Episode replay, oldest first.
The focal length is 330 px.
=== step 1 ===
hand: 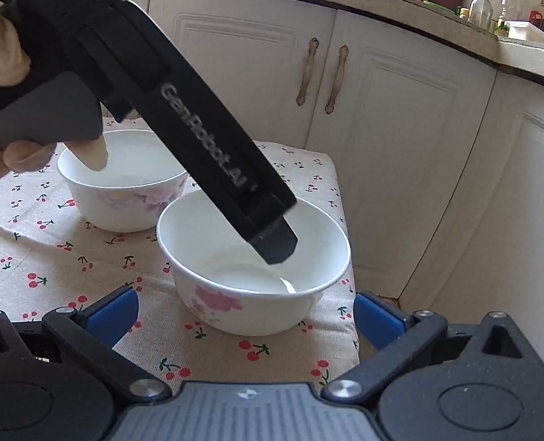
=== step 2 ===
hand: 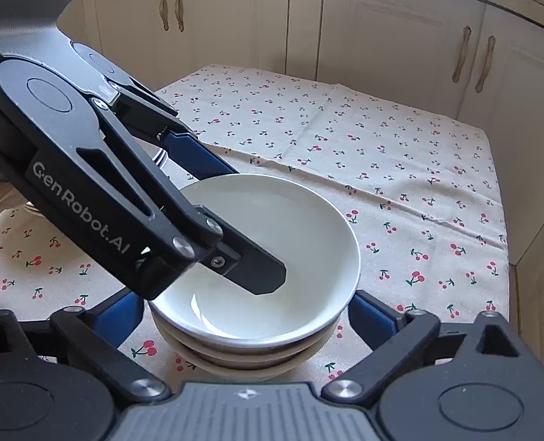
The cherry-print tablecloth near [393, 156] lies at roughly 40.1 cm from the camera.
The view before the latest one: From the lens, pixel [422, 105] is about 62.0 cm away.
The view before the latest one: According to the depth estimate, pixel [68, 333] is 7.0 cm from the camera.
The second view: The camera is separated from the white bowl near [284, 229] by 17.1 cm.
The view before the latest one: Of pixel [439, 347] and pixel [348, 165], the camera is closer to pixel [439, 347].
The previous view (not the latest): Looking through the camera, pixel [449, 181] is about 70.0 cm away.
